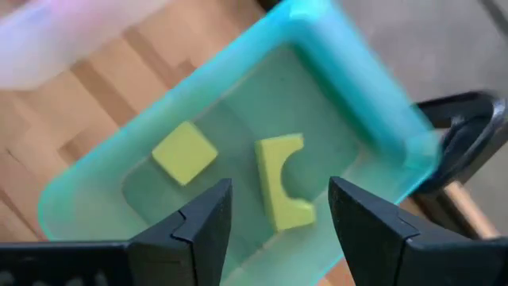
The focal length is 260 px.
Input: If a robot mixed up left and right and fetched what it thought was the right one of the yellow-green cube located at column 184, row 152 and the yellow-green arch block located at column 279, row 183 in this image, which would it bring, the yellow-green cube located at column 184, row 152 or the yellow-green arch block located at column 279, row 183?
[A] the yellow-green arch block
[B] the yellow-green cube
Output: B
Input: Someone told to hand over the right one of the yellow-green arch block located at column 279, row 183 and the yellow-green cube located at column 184, row 152, as seen in this photo, gives the yellow-green arch block located at column 279, row 183. Was that wrong?
[A] yes
[B] no
Output: B
